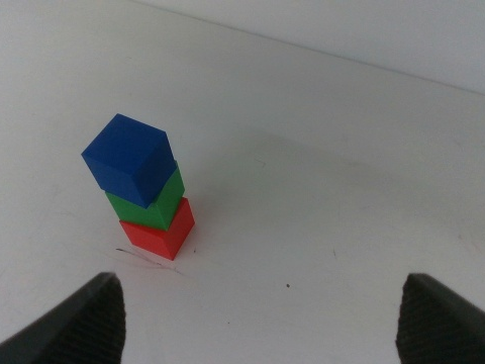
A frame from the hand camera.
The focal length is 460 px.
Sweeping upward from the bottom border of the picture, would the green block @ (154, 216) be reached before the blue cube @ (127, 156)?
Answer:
yes
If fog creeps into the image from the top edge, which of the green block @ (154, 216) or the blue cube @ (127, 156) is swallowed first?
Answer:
the blue cube
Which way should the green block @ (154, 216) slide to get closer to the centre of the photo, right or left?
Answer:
right
